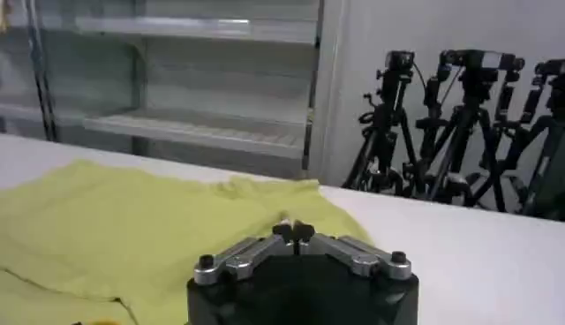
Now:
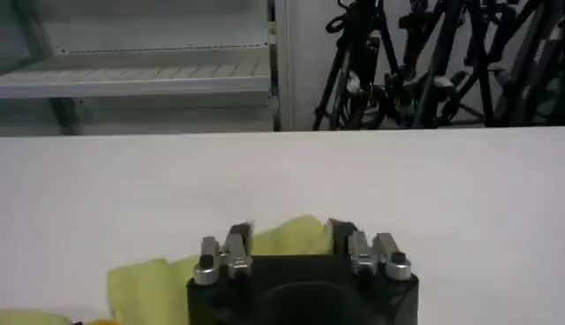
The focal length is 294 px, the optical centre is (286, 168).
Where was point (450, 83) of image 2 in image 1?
[464, 181]
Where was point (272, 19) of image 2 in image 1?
[310, 106]
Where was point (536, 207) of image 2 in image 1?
[449, 252]
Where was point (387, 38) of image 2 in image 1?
[407, 134]
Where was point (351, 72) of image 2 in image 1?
[375, 157]
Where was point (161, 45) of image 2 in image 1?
[226, 112]
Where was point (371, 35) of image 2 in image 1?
[390, 130]
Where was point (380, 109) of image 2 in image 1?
[396, 191]
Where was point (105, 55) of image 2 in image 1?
[183, 112]
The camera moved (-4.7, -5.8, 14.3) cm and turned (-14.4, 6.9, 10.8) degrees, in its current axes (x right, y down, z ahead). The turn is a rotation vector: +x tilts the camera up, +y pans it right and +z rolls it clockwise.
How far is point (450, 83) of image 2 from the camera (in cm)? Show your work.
Same point in image 1: (464, 181)
Lens distortion: small
Corrected for the turn = (464, 181) rotated by (14.4, -6.9, -10.8) degrees = (416, 78)
Parallax in x = 416 − 450 = -34 px
Pixels from centre = 416 − 286 = 130 px
Depth = (focal length × move right − pixels from centre × move ahead) / parallax = (294 × (-4.7) − 130 × 14.3) / (-34) = (-1381.8 − 1859) / (-34) = -3240.8 / (-34) = 95.3 cm
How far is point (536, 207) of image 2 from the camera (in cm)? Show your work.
Same point in image 1: (449, 252)
Lens distortion: small
Corrected for the turn = (449, 252) rotated by (14.4, -6.9, -10.8) degrees = (407, 148)
Parallax in x = 407 − 536 = -129 px
Pixels from centre = 407 − 286 = 121 px
Depth = (focal length × move right − pixels from centre × move ahead) / parallax = (294 × (-4.7) − 121 × 14.3) / (-129) = (-1381.8 − 1730.3) / (-129) = -3112.1 / (-129) = 24.1 cm
